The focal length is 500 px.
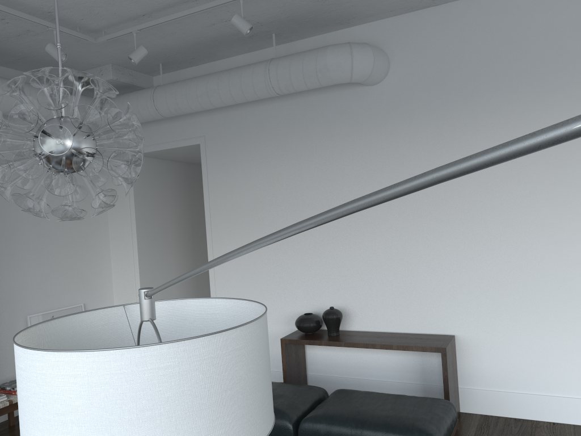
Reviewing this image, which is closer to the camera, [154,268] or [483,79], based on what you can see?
[483,79]

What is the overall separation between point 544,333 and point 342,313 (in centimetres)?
159

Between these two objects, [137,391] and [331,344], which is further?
[331,344]

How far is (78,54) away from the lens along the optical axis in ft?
14.8

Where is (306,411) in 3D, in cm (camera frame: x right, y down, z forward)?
(10, 122, 318)

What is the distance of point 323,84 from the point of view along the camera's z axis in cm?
410

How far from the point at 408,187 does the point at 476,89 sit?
155 inches

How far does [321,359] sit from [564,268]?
2130mm

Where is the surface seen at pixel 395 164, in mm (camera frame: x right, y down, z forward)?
(870, -445, 4180)

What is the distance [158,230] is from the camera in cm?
583

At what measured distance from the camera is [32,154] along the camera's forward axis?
1.59 meters

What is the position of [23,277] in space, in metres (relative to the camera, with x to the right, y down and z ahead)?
(-2.52, 0.56, 4.75)

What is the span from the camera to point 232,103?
4.54 meters

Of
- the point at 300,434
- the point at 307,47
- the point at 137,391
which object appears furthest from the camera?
the point at 307,47

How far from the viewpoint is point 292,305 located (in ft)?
15.3

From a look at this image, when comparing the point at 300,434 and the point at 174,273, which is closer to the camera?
the point at 300,434

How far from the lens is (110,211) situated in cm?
568

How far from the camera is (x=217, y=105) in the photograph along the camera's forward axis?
15.0 feet

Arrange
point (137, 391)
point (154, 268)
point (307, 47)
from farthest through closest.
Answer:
point (154, 268)
point (307, 47)
point (137, 391)

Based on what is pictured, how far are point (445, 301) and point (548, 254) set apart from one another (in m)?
0.84

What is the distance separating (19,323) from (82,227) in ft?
3.80

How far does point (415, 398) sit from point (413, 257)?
1.33 metres

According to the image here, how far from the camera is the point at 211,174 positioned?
5.03 meters
